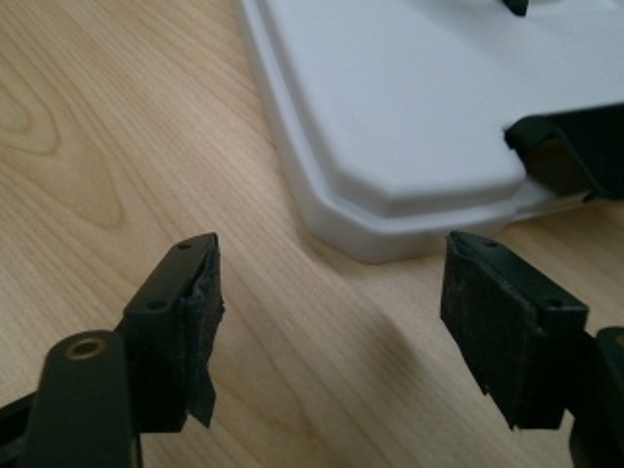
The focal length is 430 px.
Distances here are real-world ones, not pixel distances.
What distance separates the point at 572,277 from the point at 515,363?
8.3 centimetres

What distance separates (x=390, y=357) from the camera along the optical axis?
0.12 metres

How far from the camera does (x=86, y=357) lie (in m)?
0.06

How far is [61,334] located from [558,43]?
177 mm

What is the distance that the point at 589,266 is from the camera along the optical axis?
142mm

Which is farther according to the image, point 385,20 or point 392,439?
point 385,20

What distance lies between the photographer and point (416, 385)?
11.8 cm

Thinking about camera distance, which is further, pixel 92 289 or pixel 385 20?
pixel 385 20

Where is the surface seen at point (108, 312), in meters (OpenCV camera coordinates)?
(-0.056, 0.022, 0.115)

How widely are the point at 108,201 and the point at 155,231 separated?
18 mm

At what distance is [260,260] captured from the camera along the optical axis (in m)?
0.13

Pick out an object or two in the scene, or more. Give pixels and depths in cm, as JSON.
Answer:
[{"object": "white lid", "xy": [429, 108], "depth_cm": 12.2}]

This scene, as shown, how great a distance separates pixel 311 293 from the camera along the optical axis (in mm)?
125

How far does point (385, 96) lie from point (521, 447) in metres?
0.10

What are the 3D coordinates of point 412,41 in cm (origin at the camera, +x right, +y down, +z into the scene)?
(3.2, -6.1, 13.4)

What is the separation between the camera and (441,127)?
11.9 cm

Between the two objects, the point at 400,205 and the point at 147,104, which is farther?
the point at 147,104

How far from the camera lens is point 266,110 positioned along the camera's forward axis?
0.15 meters
